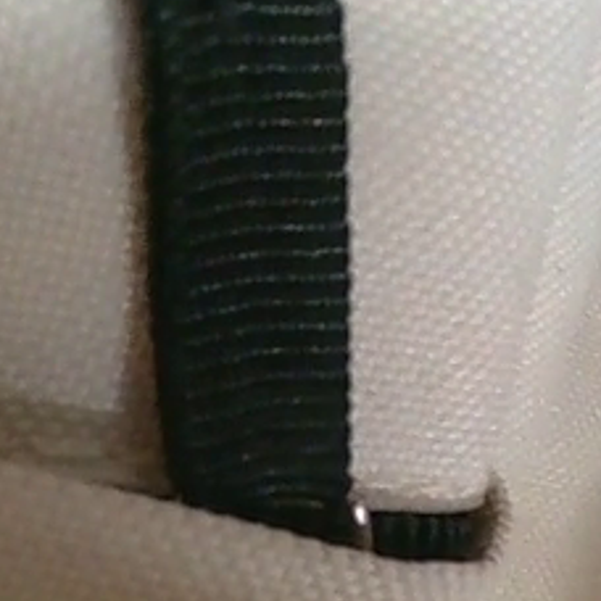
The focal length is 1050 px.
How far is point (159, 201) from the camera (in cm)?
6.6
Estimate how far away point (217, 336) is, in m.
0.068
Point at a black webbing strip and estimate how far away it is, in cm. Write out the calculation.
Position in the image: (249, 164)
Opposite edges: (145, 176), (345, 166)
Span in pixels = √((345 − 145)² + (176 − 166)²) = 200 px
Actual span ≈ 1.3 cm
Distance = focal length × actual span ÷ span in pixels = 1050 × 1.3 ÷ 200 = 6.8 cm
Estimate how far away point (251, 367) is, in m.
0.069
